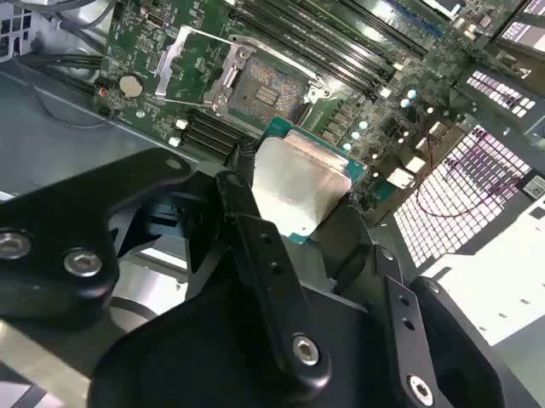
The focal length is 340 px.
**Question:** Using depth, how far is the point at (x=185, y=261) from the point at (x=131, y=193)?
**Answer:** 15.5 cm.

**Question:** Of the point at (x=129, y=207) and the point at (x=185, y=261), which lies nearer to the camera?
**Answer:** The point at (x=129, y=207).

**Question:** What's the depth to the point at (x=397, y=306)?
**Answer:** 8.8 cm.

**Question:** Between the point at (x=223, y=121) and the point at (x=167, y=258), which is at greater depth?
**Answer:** The point at (x=223, y=121).

